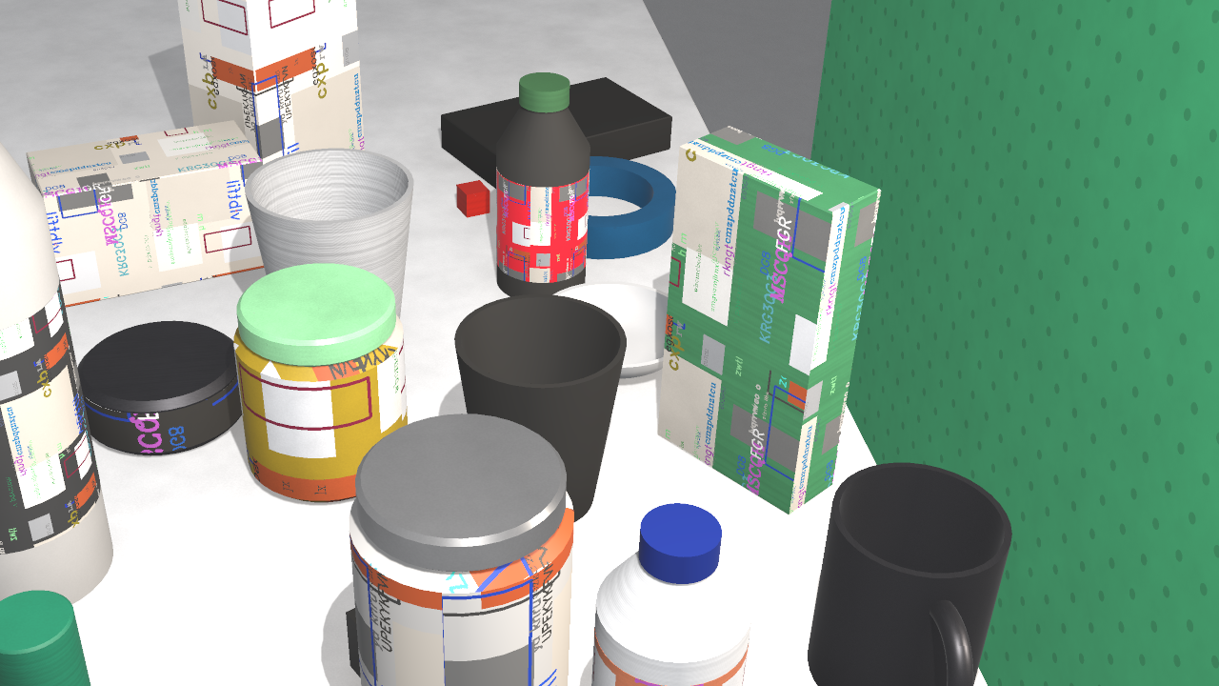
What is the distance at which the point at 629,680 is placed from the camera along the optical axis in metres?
0.52

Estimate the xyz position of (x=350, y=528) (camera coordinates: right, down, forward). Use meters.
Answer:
(-0.093, 0.067, 0.500)

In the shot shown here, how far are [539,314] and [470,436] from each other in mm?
190

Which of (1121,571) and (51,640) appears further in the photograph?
(1121,571)

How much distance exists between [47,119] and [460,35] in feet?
1.20

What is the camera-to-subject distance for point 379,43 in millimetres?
1229

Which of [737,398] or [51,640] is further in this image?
[737,398]

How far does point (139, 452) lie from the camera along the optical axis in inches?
28.42

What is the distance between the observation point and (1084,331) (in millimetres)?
1170

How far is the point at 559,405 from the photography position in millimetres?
638

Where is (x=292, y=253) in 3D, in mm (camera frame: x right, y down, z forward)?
(-168, -47, 737)

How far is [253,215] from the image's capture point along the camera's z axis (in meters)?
0.74

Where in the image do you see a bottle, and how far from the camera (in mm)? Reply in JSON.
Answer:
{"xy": [672, 608], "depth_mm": 505}

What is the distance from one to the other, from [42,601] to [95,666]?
4.03 inches

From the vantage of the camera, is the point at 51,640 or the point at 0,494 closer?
the point at 51,640

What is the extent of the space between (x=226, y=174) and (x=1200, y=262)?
0.68 meters

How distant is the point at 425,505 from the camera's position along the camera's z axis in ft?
1.58

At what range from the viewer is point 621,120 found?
3.424ft

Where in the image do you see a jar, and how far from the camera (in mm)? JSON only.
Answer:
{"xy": [318, 376], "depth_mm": 656}
